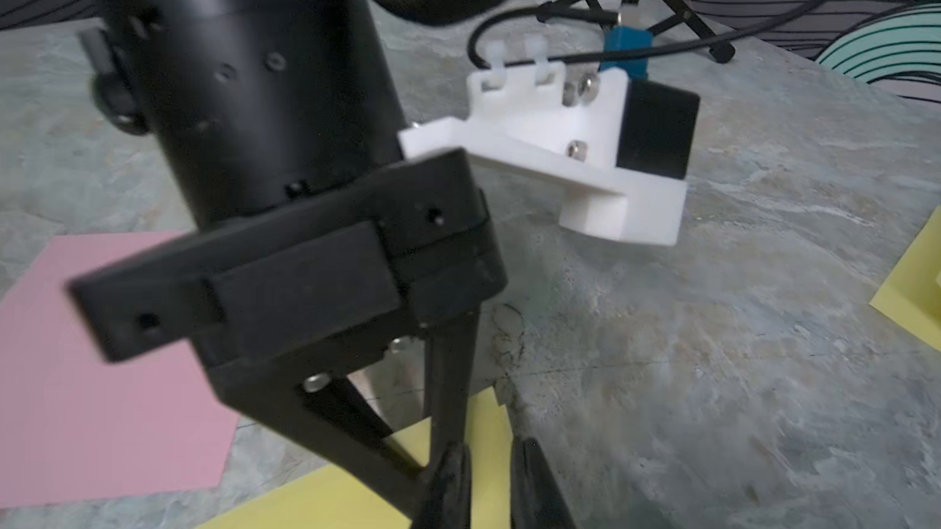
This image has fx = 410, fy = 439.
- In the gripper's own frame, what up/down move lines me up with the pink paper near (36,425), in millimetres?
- down by 39mm
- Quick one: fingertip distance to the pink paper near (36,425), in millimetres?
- approximately 178mm
